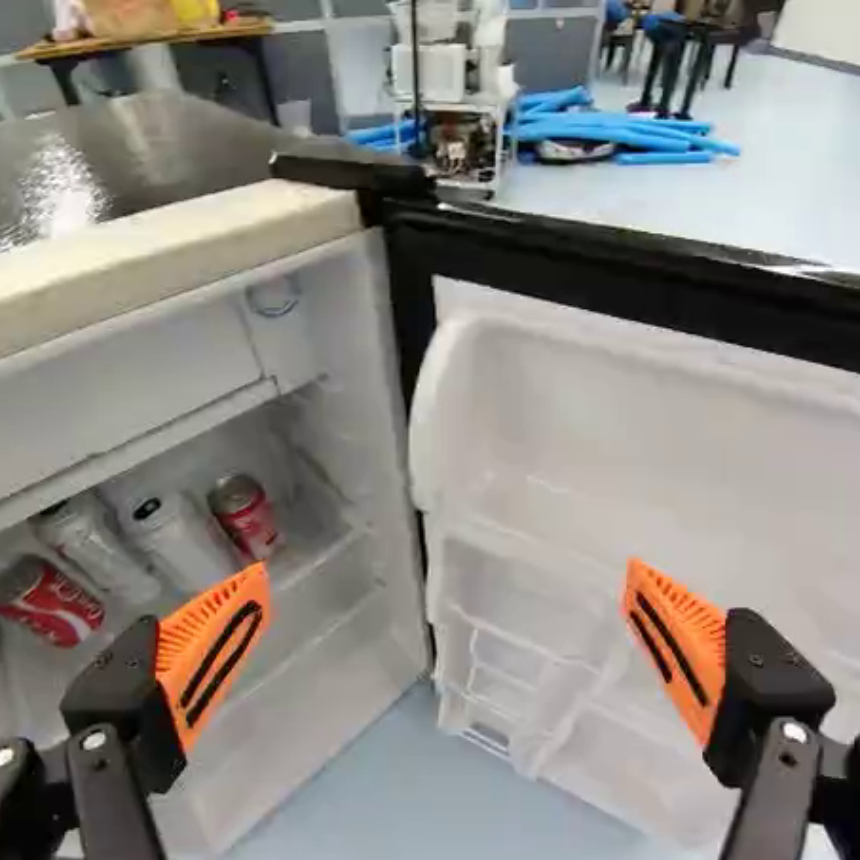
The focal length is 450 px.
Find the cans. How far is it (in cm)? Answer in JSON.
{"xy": [46, 597], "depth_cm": 43.0}
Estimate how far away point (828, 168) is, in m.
2.748
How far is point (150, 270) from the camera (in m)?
0.193
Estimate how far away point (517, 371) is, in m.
0.257
